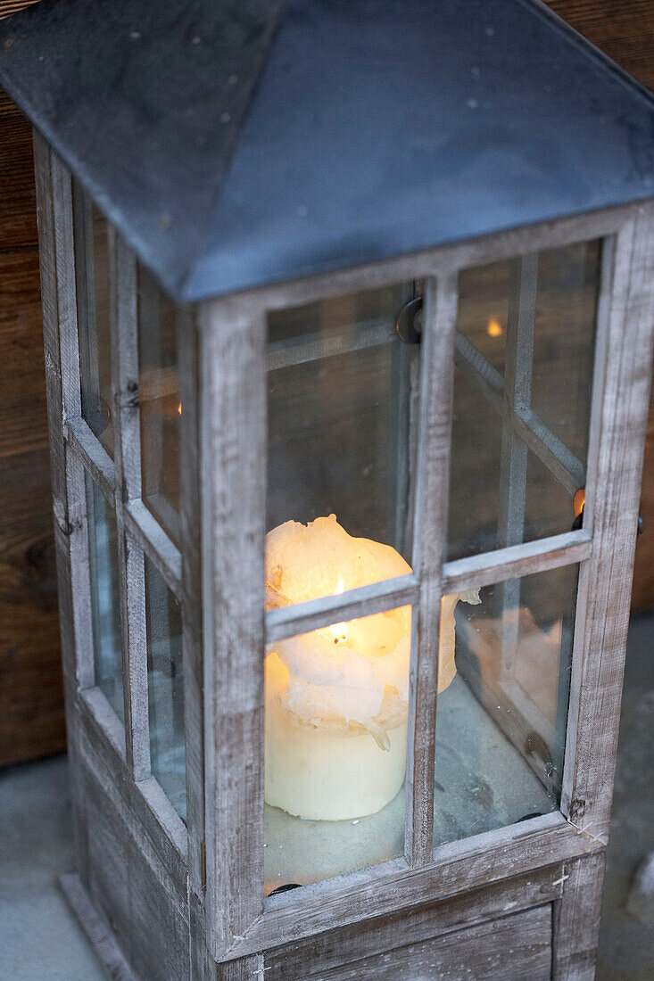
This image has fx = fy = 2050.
3D dist the lit candle located at (339, 677) to the surface at (633, 441) (mm): 183
3D dist the wooden frame bar located at (235, 615) to the surface at (168, 143) (mm): 203
3D dist the surface at (286, 149) to the surface at (215, 386) (mm): 100
camera range to the lit candle located at (339, 677) (mm): 987
